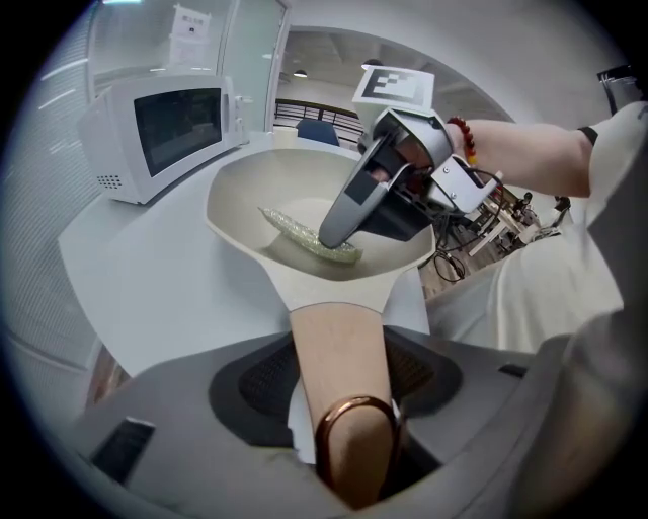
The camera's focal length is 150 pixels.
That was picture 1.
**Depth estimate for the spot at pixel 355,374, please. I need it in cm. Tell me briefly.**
Looks like 8.3 cm.

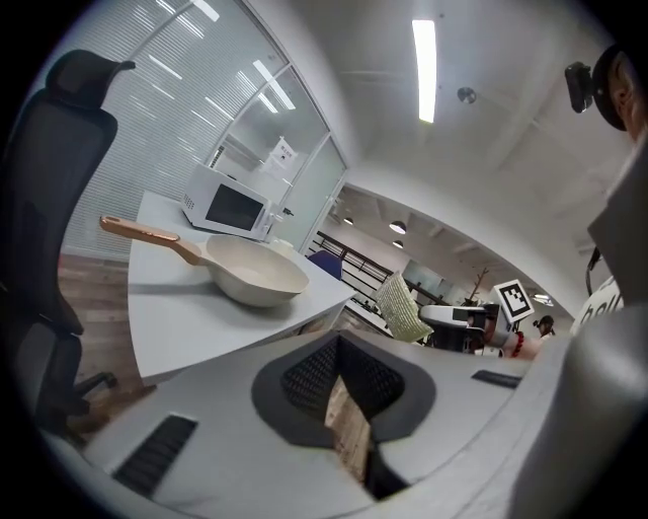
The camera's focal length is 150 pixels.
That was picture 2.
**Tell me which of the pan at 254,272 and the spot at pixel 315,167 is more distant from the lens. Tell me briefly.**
The farther one is the spot at pixel 315,167.

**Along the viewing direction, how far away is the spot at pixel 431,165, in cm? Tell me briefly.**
230.3 cm from the camera.

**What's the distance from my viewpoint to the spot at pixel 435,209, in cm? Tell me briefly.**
Somewhere near 227.1 cm.

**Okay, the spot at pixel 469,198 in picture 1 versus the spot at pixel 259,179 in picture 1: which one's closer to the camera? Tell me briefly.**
The spot at pixel 469,198 in picture 1, it seems.

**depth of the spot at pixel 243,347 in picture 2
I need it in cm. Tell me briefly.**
About 22.6 cm from the camera.

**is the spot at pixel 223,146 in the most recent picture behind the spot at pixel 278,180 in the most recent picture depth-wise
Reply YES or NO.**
NO.

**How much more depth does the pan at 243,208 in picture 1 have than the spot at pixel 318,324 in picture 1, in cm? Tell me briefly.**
Depth difference is 11.9 cm.

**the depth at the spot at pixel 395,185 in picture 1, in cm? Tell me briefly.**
I'd say 11.6 cm.

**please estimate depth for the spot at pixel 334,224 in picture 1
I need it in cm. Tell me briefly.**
13.4 cm from the camera.

